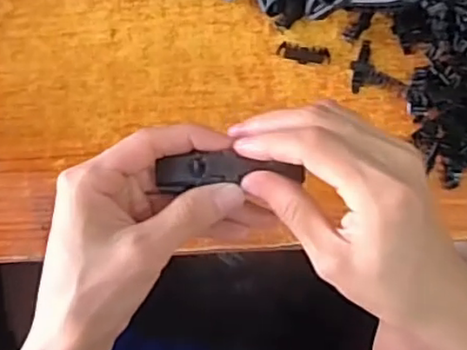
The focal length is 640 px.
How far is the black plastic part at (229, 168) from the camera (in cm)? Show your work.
Endpoints: (154, 180), (303, 167)
Physical size ≈ 6.9 cm
Size in pixels = √((303 - 154)² + (180 - 167)²) = 150 px
Distance = focal length · physical size / size in pixels = 640 · 6.9 / 150 = 29.4 cm
